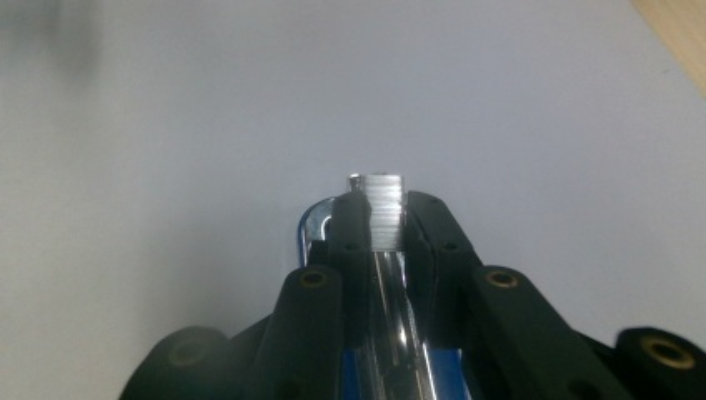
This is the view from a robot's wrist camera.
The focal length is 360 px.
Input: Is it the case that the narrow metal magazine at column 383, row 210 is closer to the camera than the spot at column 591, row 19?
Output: yes
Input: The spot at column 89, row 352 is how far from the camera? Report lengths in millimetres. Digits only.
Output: 142
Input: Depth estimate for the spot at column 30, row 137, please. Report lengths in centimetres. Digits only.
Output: 18.5
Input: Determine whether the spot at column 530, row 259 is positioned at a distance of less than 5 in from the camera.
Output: no
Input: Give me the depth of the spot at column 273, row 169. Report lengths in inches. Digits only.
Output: 7.1
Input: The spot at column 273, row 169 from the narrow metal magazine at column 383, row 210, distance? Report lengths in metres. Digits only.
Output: 0.092
